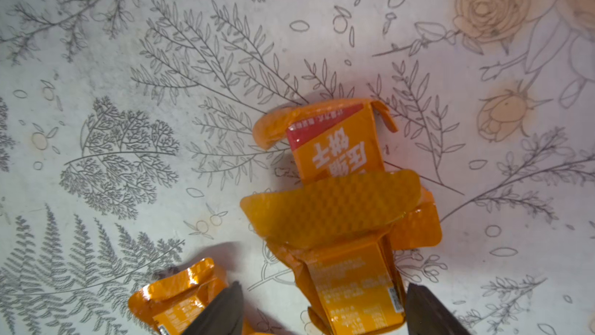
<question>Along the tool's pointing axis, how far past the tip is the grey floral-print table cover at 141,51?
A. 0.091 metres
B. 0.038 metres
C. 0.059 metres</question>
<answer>C</answer>
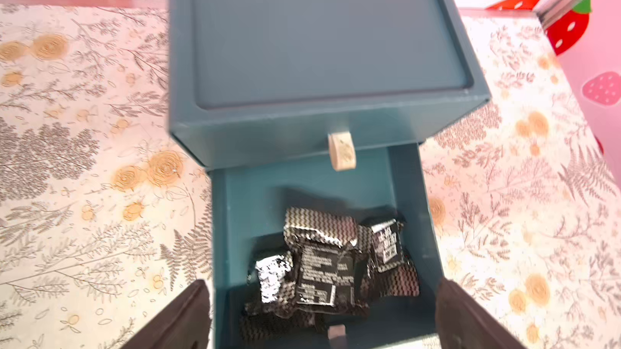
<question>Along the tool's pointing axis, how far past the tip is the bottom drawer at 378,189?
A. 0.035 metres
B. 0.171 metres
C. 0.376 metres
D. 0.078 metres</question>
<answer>B</answer>
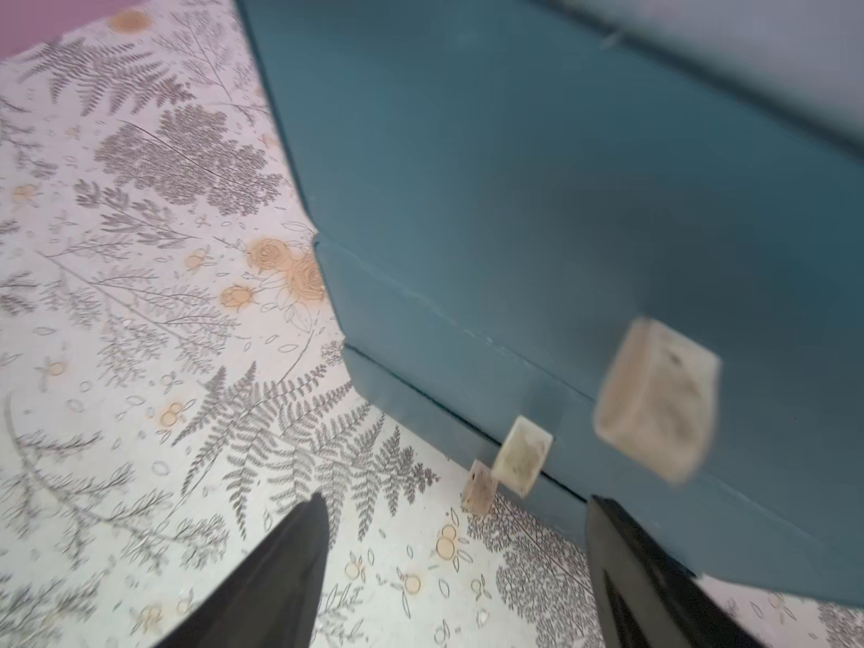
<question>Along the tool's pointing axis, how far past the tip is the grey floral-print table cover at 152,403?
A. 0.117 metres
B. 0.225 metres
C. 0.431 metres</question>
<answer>A</answer>
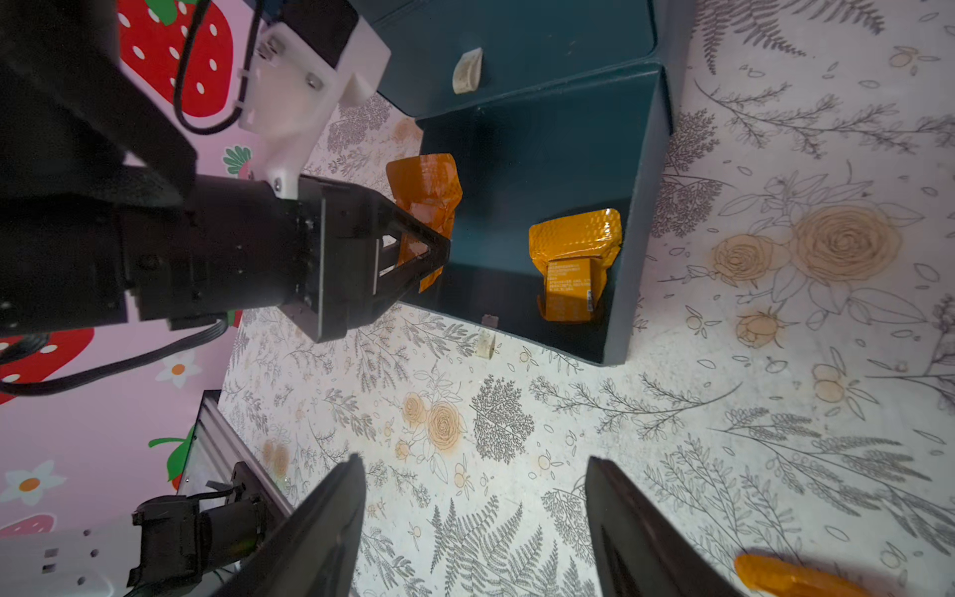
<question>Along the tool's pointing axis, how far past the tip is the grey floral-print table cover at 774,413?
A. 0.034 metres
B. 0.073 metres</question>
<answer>B</answer>
